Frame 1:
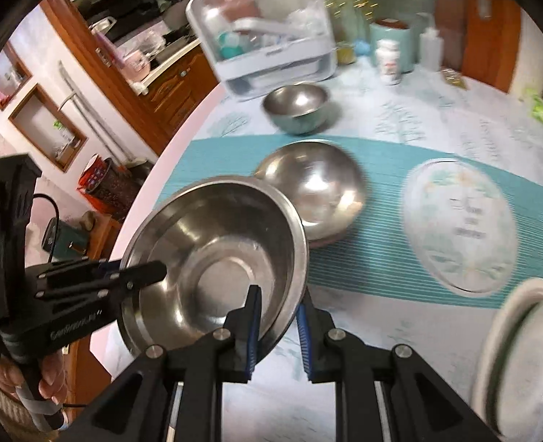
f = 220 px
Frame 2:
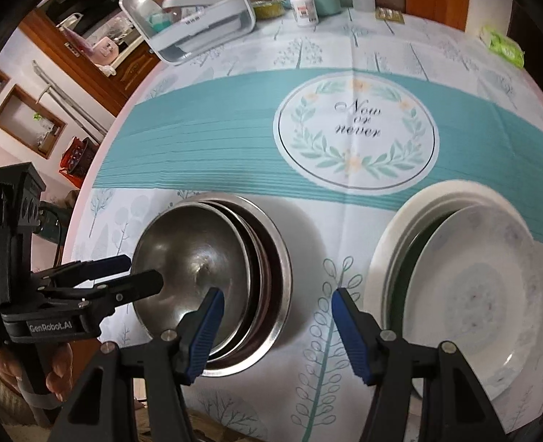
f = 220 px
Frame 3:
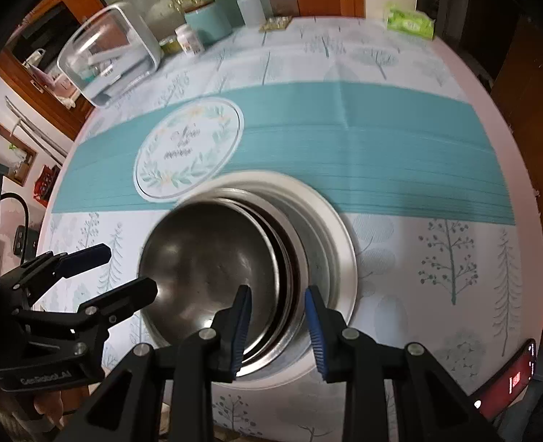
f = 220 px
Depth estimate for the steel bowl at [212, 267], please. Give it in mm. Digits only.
148

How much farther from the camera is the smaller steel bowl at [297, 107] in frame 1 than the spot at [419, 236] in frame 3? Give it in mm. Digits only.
149

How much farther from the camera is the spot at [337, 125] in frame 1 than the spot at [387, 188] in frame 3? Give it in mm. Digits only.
118

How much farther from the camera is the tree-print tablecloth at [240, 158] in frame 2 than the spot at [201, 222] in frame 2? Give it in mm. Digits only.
96

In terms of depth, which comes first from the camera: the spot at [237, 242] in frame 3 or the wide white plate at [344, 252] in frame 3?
spot at [237, 242] in frame 3

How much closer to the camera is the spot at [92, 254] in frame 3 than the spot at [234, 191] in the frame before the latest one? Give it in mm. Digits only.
95

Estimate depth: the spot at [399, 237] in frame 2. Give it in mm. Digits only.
160

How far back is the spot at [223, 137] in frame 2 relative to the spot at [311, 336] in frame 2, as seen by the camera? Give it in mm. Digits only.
104

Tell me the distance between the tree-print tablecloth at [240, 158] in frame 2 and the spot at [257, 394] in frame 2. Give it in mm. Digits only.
255

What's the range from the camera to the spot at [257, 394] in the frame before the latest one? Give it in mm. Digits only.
163

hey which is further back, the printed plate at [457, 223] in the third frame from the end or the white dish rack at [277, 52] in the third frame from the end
white dish rack

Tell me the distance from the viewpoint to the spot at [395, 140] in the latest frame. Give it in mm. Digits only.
238

